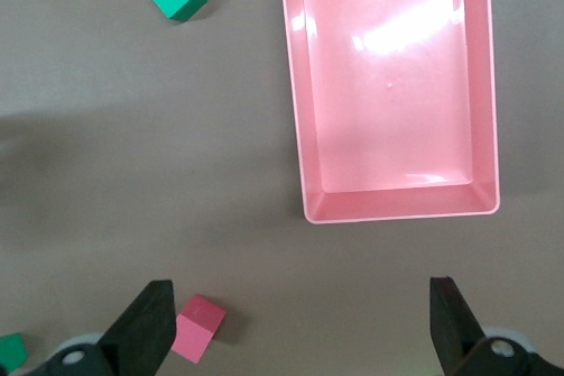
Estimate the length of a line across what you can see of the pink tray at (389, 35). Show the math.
True size: about 24.4 cm
Edge pixels: (292, 92), (493, 76)
Size in the image = sqrt((493 - 292)^2 + (92 - 76)^2) = 202 px
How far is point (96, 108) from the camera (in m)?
0.669
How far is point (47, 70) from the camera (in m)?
0.667
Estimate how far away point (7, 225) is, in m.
0.717
